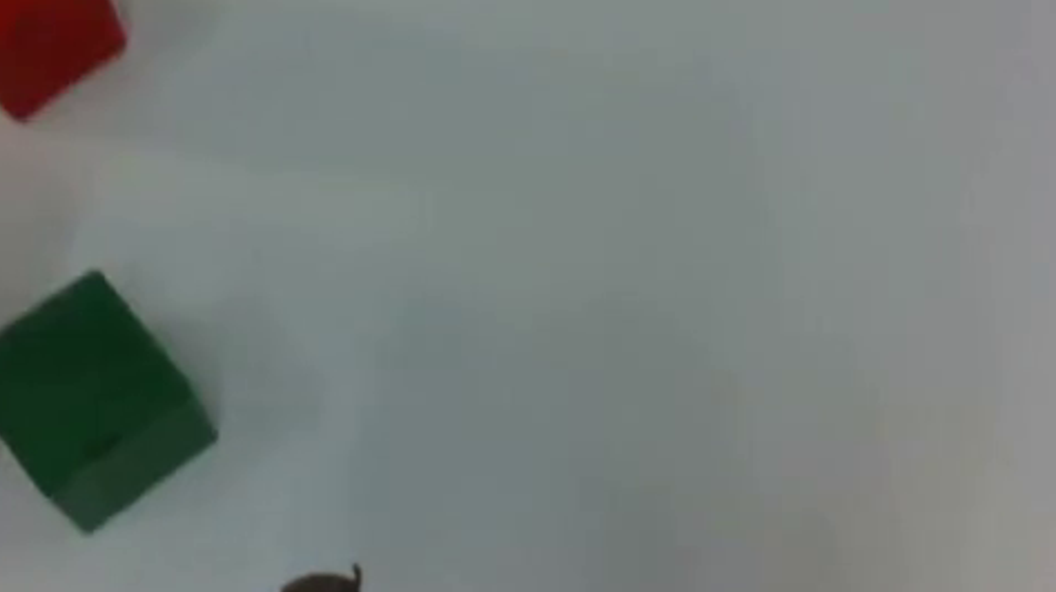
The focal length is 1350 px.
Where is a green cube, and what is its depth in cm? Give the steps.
Pixel: (85, 399)
Edge pixels: (25, 315), (152, 486)
Apparent size = sqrt((152 - 25)^2 + (486 - 315)^2) = 213 px
Actual size ≈ 6.3 cm
Depth = focal length * actual size / apparent size = 1350 * 6.3 / 213 = 39.9 cm
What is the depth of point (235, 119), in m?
0.467
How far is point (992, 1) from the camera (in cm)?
48.8
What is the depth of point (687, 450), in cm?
41.2
